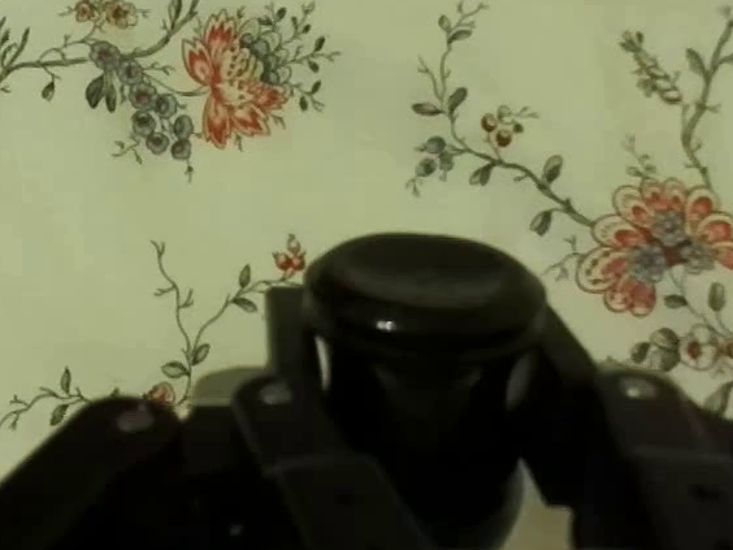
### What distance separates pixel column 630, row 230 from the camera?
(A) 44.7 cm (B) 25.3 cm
(B)

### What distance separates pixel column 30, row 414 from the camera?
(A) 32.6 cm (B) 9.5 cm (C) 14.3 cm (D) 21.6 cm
(D)

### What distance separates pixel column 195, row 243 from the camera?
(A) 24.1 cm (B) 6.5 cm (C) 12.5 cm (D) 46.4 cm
(A)

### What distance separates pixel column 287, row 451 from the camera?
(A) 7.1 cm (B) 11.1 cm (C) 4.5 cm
(B)

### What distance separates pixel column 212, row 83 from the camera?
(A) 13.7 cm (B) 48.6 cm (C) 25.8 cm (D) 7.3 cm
(C)

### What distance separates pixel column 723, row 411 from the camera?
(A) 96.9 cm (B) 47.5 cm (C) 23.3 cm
(C)

